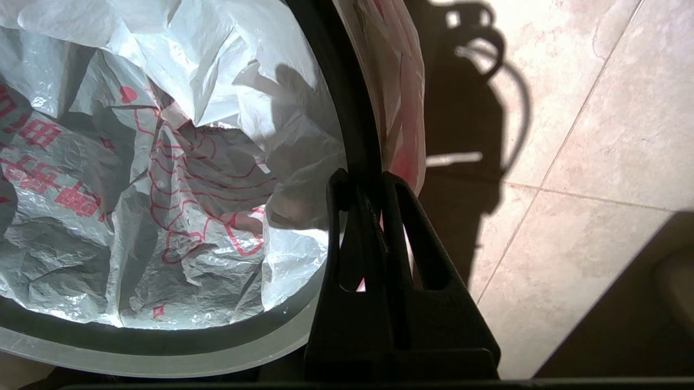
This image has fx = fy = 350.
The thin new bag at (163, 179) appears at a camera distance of 23.0cm.
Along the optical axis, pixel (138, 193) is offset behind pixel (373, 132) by 11.1cm.
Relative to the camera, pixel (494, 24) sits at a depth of 34.6cm.
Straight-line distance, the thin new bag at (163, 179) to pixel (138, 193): 1.7cm.
